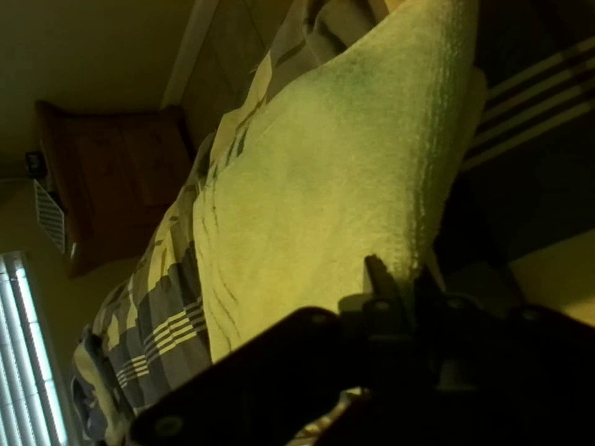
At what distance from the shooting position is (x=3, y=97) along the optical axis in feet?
6.087

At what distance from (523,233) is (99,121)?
2.167 m

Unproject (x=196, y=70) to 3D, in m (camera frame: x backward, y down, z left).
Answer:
(-2.084, -0.692, 0.457)

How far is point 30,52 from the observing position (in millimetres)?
1723

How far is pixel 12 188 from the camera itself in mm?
2226

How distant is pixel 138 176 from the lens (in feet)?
6.826

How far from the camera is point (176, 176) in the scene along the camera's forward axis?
2.185m

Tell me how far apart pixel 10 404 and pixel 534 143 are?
226.6 cm

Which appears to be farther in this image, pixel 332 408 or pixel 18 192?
pixel 18 192

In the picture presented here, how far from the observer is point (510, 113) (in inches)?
10.51

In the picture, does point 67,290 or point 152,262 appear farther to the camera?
point 67,290

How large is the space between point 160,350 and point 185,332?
4.78 inches

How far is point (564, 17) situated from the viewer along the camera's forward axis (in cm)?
25.5

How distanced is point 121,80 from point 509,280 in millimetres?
2097

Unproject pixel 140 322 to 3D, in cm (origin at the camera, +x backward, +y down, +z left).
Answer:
(-77.2, 16.7, 26.2)

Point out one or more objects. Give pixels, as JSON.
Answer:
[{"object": "towel", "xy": [318, 173]}]

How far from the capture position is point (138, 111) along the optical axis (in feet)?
7.431

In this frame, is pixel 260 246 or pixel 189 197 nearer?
pixel 260 246
